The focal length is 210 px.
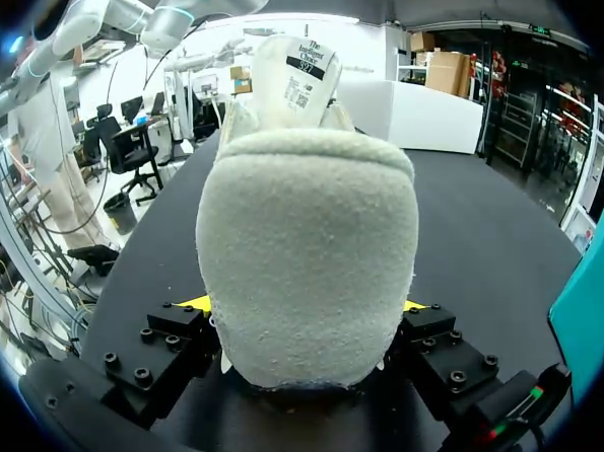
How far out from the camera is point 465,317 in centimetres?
11.3

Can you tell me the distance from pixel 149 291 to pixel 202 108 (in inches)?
172.33

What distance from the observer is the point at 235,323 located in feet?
0.202

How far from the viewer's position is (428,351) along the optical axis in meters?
0.058

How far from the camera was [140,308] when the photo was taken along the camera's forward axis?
0.408ft

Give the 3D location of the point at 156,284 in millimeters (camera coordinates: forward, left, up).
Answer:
(145, 121, -50)

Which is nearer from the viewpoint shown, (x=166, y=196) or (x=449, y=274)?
(x=449, y=274)

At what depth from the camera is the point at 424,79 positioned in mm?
3085

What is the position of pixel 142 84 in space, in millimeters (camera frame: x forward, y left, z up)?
(2727, 3269, 2845)

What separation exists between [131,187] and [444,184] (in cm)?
244.1

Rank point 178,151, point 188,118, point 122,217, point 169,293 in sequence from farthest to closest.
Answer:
point 188,118 > point 178,151 > point 122,217 > point 169,293

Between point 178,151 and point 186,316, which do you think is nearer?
point 186,316

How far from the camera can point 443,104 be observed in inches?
13.18

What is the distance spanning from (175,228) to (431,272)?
25.1 cm

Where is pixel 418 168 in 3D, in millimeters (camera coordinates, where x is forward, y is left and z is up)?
(319, -199, 96)

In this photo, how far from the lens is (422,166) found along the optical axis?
1.071 feet

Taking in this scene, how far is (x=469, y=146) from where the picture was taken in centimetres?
40.8

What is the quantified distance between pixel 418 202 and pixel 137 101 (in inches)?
200.21

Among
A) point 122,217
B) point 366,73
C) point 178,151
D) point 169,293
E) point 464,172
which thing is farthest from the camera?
point 366,73

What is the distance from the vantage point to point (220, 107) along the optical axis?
3621 mm

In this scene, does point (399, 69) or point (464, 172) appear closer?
point (464, 172)

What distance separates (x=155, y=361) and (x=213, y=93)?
475.9 cm

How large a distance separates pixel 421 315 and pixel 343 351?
40mm
